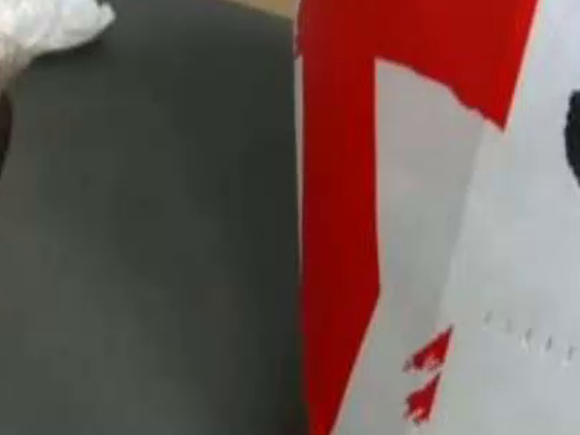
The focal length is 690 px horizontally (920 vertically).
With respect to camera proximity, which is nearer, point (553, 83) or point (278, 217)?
point (553, 83)

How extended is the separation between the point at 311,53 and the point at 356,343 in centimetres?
6.8

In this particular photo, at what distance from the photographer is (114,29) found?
1.548 feet

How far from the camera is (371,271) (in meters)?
0.20

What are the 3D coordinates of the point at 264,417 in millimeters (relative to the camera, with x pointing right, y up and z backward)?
(-11, -58, -279)

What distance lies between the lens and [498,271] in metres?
0.18

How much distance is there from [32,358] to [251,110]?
0.670 feet

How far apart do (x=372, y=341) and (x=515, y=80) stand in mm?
71

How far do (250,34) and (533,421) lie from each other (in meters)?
0.36

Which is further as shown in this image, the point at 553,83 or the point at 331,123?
the point at 331,123

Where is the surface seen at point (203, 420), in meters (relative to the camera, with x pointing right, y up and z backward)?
(-0.034, -0.057, -0.272)

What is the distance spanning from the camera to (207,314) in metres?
0.31

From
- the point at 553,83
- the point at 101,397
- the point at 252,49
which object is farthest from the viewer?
the point at 252,49

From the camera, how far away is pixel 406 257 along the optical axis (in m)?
0.19

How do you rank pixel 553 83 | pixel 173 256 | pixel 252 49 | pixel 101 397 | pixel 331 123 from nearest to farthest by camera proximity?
pixel 553 83 → pixel 331 123 → pixel 101 397 → pixel 173 256 → pixel 252 49

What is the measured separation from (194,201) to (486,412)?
202mm

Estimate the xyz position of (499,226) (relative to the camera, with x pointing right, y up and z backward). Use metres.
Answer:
(0.051, -0.001, -0.176)

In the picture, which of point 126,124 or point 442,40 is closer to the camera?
point 442,40

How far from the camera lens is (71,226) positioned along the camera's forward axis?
0.33 m

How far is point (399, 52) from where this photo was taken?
0.18 metres

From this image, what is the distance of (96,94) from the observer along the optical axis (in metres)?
0.41

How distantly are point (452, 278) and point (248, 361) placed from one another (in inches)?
5.24

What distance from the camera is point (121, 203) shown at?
34.9 centimetres
